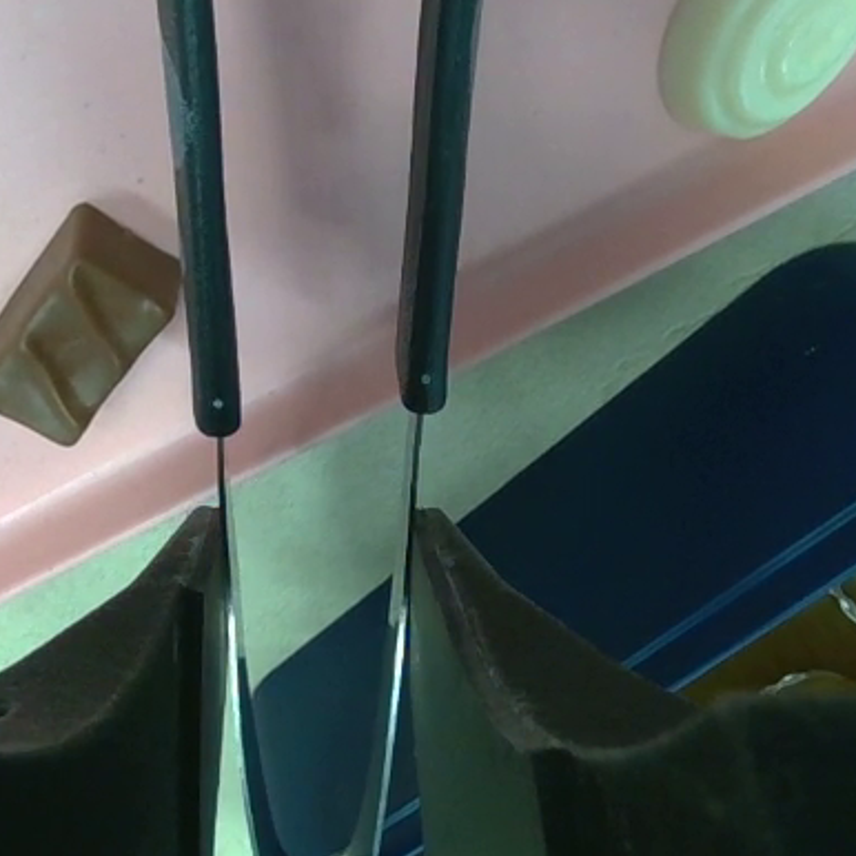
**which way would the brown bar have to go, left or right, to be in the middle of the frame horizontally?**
right

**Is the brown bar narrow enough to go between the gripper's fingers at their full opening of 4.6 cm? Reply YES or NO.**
YES

